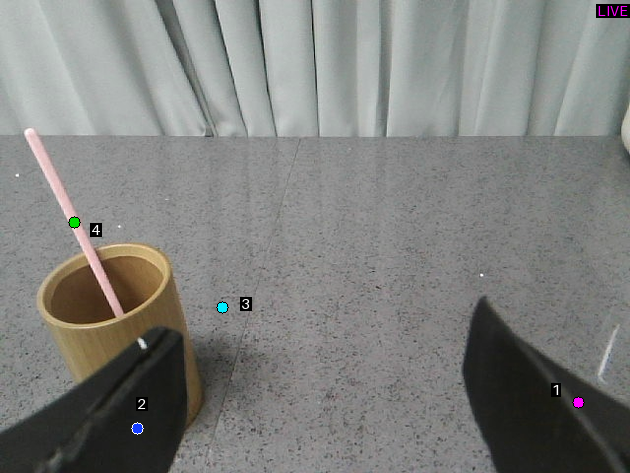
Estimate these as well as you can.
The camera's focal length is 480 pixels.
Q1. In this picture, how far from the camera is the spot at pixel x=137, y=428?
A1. About 0.090 meters from the camera.

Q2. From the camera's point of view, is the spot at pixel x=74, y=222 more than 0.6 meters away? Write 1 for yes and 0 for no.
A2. 0

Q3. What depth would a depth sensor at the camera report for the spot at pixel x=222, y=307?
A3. It's about 0.475 meters away.

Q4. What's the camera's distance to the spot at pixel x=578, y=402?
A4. I'd say 0.077 meters.

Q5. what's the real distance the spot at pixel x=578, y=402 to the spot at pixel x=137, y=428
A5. About 0.076 meters apart.

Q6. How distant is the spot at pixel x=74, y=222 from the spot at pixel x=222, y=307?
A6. 0.185 meters

